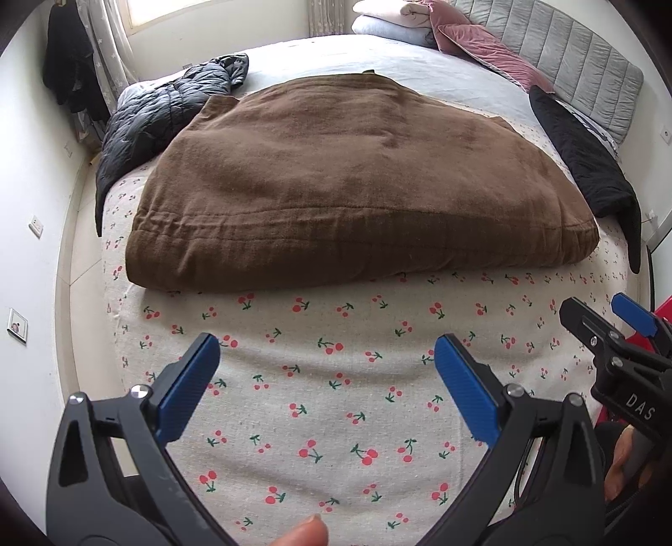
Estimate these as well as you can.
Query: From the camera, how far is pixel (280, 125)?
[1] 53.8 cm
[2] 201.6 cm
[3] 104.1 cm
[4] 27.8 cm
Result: [4] 27.8 cm
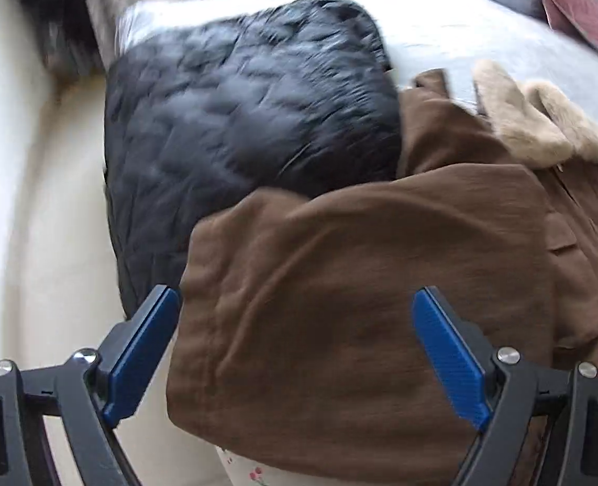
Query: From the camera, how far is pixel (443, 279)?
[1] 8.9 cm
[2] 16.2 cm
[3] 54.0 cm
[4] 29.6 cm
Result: [2] 16.2 cm
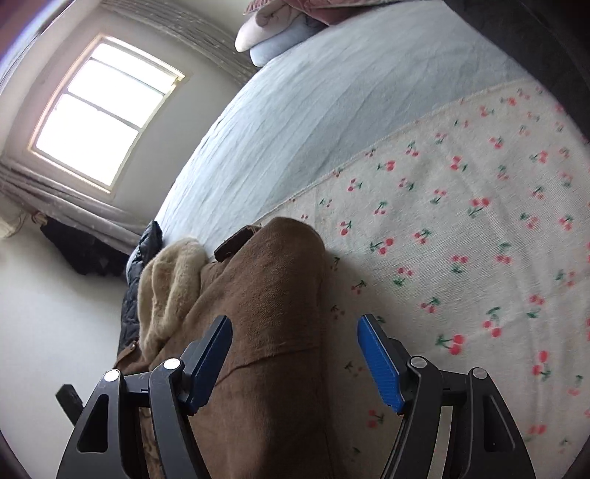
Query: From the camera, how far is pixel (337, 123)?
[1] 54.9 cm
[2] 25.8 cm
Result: [2] 25.8 cm
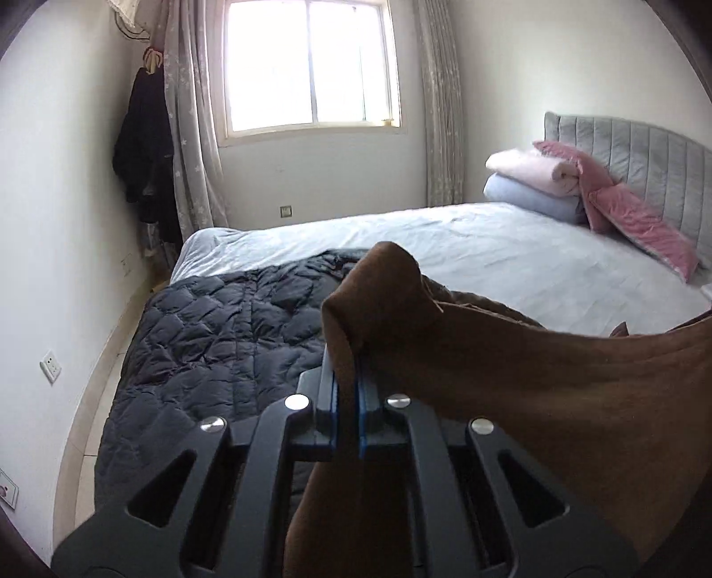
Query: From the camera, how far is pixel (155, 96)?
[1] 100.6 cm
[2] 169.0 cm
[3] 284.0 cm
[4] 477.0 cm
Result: [1] 100.6 cm
